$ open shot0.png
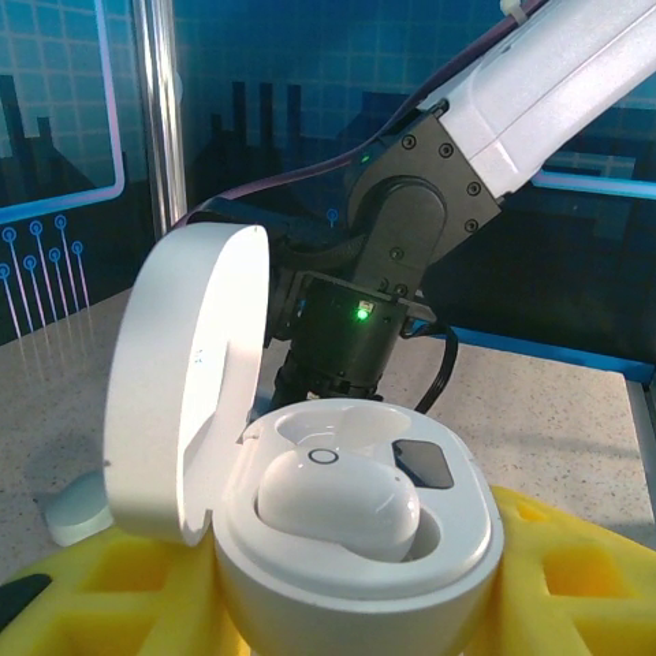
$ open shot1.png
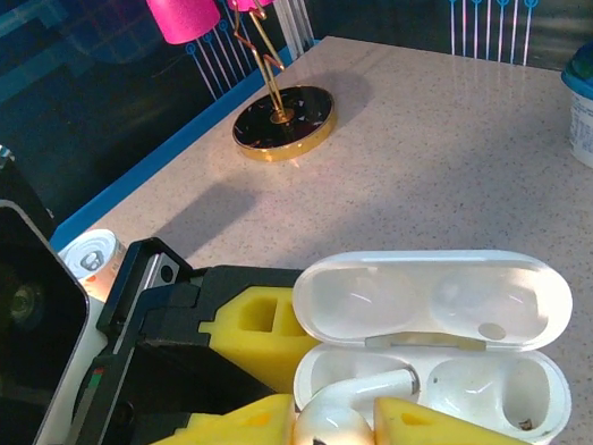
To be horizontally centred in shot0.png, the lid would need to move right.
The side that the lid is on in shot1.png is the right.
